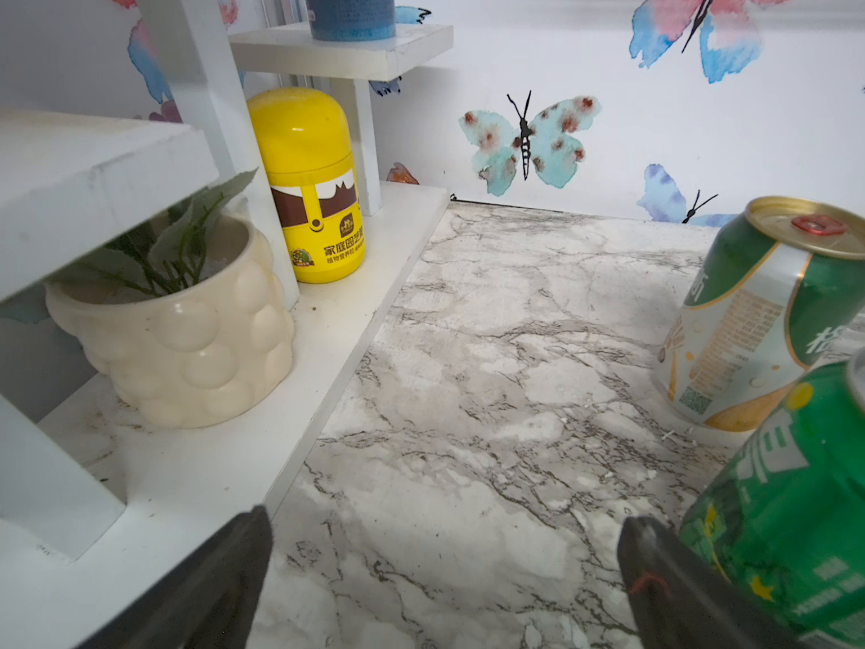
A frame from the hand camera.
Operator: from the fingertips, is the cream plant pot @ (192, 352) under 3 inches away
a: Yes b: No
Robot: b
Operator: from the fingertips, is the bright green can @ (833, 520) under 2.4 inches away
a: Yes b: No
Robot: b
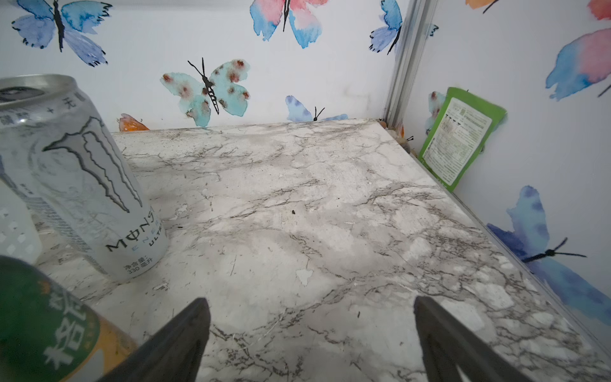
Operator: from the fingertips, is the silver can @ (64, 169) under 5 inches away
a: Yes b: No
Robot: b
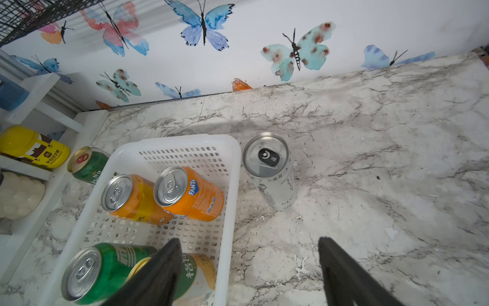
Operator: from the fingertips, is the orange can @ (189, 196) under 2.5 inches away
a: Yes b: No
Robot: b
